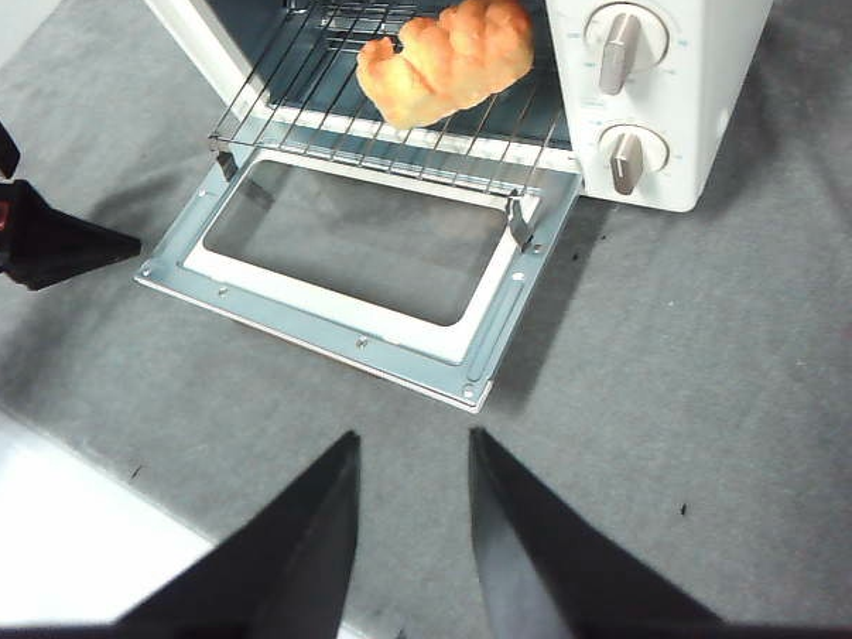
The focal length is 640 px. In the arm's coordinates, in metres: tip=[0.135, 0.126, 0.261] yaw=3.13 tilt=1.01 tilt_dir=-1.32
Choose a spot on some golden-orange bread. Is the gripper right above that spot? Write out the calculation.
Golden-orange bread: pixel (471, 53)
Spot straight below the gripper: (596, 616)
Error right in the image ≈ -0.009 m
Error up in the image ≈ 0.274 m
Image right, in the arm's axes = (cos(yaw), sin(yaw)) = (cos(3.13), sin(3.13)) = (-1.000, 0.012)
Image up, in the arm's axes = (-sin(yaw), cos(yaw)) = (-0.012, -1.000)
Move = error right · image right + error up · image up = -0.009 · (-1.000, 0.012) + 0.274 · (-0.012, -1.000) = (0.006, -0.274) m
Goal = tip + move = (0.135, 0.126) + (0.006, -0.274) = (0.141, -0.148) m
Length of the move = √(0.006² + (-0.274)²) = 0.274 m
Lined up (within 0.02 m)? 0.274 ≥ 0.02, so no
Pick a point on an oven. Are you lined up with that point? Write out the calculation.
Oven: pixel (389, 249)
Spot straight below the gripper: (596, 616)
Error right in the image ≈ -0.109 m
Error up in the image ≈ 0.245 m
Image right, in the arm's axes = (cos(yaw), sin(yaw)) = (cos(3.13), sin(3.13)) = (-1.000, 0.012)
Image up, in the arm's axes = (-sin(yaw), cos(yaw)) = (-0.012, -1.000)
Move = error right · image right + error up · image up = -0.109 · (-1.000, 0.012) + 0.245 · (-0.012, -1.000) = (0.106, -0.246) m
Goal = tip + move = (0.135, 0.126) + (0.106, -0.246) = (0.241, -0.120) m
Length of the move = √(0.106² + (-0.246)²) = 0.268 m
Lined up (within 0.02 m)? 0.268 ≥ 0.02, so no
